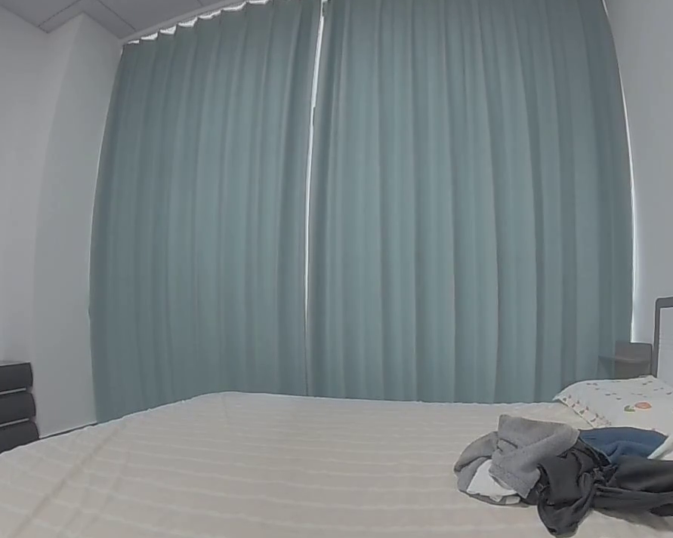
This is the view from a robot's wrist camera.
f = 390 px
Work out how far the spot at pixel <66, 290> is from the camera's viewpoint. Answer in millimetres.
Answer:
Roughly 2422 mm from the viewpoint.
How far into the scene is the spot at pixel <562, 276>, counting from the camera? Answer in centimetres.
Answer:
I'd estimate 175.1 cm.
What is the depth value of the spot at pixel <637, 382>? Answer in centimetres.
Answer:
It's about 119.6 cm away.
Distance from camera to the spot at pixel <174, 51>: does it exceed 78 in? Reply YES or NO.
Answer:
YES
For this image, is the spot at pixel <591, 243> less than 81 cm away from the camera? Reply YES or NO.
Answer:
NO
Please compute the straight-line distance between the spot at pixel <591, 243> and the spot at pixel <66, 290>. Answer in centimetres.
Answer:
Close to 314.6 cm.
